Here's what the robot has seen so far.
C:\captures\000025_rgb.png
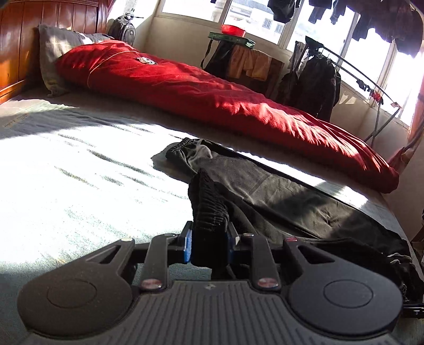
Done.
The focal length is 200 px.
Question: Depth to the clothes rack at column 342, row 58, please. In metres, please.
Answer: 1.364

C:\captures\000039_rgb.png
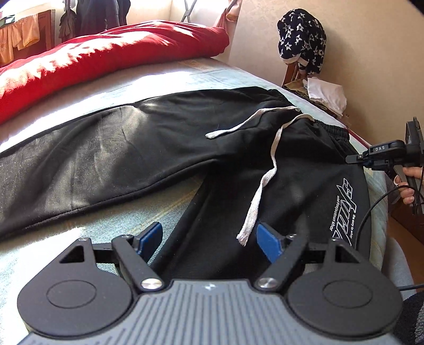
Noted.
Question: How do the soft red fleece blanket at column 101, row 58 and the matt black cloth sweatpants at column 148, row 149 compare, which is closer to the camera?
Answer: matt black cloth sweatpants

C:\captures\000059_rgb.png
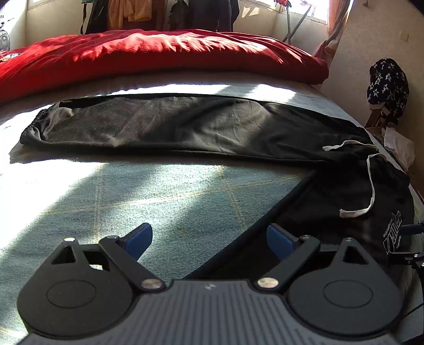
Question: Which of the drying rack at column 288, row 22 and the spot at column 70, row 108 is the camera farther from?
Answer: drying rack at column 288, row 22

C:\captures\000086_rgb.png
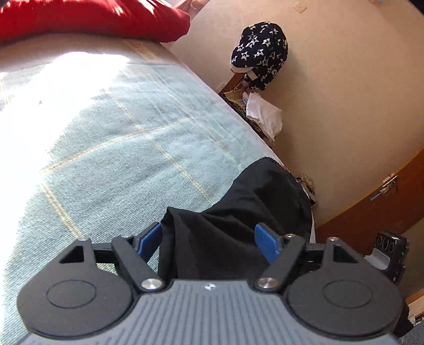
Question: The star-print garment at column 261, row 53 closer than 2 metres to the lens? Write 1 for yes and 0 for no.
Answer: 1

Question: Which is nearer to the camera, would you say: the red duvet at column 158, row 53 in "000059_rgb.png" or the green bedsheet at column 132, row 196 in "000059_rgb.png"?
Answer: green bedsheet

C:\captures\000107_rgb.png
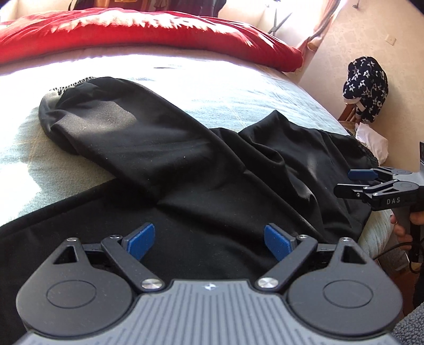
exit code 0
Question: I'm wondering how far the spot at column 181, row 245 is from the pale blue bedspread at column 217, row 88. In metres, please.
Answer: 0.351

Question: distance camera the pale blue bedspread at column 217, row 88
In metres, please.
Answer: 0.396

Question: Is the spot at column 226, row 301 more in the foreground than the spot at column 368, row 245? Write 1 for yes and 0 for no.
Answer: 1

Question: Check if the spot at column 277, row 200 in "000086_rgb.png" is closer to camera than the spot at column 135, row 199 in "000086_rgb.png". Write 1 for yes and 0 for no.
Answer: 0

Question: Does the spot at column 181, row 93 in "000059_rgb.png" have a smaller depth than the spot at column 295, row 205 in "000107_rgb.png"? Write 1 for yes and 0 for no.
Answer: 0

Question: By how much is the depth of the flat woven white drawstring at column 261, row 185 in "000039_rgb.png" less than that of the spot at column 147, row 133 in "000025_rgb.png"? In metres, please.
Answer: 0.259

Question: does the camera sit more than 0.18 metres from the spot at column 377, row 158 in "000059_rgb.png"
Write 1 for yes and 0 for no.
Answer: 1

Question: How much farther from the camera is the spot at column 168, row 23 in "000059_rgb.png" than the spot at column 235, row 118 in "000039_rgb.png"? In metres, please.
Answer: 1.031

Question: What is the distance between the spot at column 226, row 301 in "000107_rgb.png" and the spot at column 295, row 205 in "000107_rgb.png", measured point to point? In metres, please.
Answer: 0.195

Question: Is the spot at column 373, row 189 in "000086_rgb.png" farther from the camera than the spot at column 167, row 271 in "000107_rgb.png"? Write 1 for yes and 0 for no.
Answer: 1

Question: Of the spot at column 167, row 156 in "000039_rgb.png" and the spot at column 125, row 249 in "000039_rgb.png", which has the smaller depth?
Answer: spot at column 125, row 249 in "000039_rgb.png"

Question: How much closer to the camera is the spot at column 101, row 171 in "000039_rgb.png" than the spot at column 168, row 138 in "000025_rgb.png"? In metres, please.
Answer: 0.282

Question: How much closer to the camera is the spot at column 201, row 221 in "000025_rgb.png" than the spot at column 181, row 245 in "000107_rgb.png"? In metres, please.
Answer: 0.024

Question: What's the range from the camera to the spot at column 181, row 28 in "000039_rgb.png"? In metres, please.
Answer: 0.639

